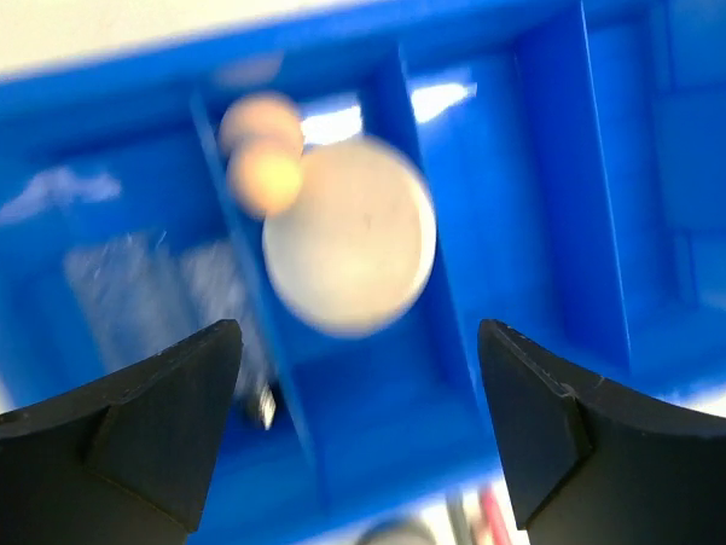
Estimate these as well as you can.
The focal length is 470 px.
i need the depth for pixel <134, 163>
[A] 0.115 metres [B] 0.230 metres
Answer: [B]
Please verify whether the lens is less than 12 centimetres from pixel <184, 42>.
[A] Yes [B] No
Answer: [B]
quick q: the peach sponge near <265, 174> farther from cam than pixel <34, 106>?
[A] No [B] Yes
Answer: [B]
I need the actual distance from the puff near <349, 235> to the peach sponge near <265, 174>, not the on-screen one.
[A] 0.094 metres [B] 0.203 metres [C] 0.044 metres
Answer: [C]
